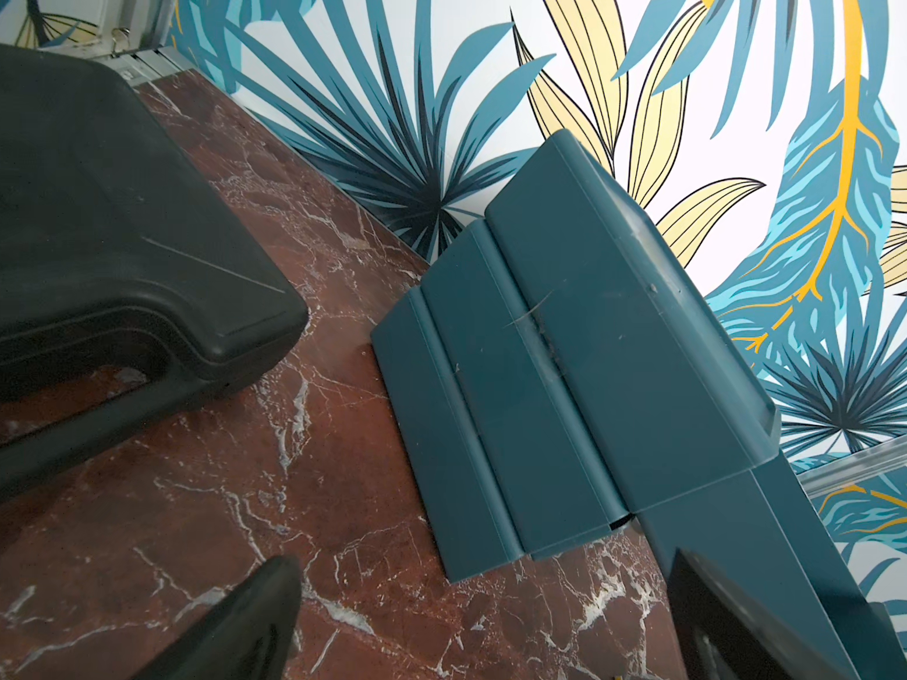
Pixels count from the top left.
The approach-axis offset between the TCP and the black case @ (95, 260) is 10.6 centimetres.
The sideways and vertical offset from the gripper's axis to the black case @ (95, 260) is 17.0 centimetres to the left and 4.3 centimetres up.
